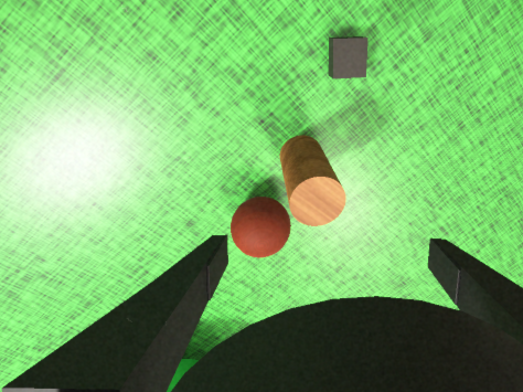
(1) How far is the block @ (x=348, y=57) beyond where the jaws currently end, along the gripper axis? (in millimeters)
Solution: 149 mm in the pointing direction.
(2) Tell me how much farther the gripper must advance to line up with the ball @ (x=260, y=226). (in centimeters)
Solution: 13.7 cm forward.
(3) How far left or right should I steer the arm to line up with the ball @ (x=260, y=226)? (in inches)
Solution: Roughly 1.9 in left.
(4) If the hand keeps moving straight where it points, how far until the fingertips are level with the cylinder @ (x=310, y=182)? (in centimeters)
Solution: 9.5 cm ahead.
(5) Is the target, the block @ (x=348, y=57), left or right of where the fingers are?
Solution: For the block @ (x=348, y=57), it's right.
